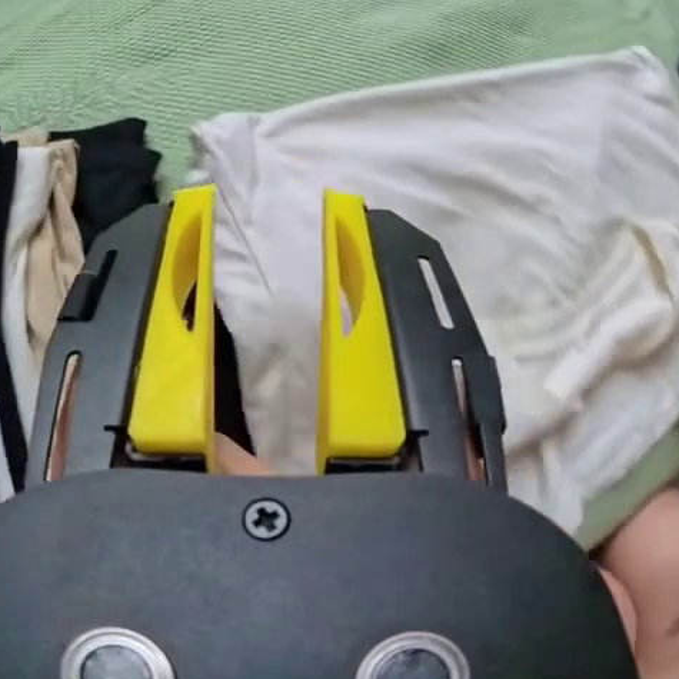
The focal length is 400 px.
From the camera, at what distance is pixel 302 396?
20.3 cm

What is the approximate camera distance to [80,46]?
0.708ft

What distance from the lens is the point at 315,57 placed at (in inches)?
9.74

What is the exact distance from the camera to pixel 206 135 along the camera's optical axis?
0.652 ft

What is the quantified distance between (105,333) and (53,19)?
1.211ft

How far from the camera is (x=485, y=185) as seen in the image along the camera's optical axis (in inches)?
10.32

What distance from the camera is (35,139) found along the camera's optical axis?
0.168 m

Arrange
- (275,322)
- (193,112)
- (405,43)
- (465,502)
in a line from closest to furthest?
(465,502), (275,322), (193,112), (405,43)

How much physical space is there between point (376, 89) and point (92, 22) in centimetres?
25.5

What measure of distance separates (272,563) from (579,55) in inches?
18.68

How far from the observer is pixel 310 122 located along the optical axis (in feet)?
0.775

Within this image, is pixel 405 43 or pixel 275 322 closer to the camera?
pixel 275 322

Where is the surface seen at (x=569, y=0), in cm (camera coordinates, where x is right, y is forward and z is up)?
(29.8, 31.8, 36.1)

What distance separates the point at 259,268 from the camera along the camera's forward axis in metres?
0.195

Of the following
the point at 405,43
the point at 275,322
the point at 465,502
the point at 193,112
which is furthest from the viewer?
the point at 405,43

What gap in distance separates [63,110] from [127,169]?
0.103 meters

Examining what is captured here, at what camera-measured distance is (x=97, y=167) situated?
188mm

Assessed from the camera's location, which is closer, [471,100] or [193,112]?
[193,112]

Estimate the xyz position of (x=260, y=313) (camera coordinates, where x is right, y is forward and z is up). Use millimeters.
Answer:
(-37, 190, 12)

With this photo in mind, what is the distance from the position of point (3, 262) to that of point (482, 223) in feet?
0.917

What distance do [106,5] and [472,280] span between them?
0.379 metres

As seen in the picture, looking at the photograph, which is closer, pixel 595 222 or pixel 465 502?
pixel 465 502

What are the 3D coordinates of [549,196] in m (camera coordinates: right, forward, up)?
(0.163, 0.272, 0.097)
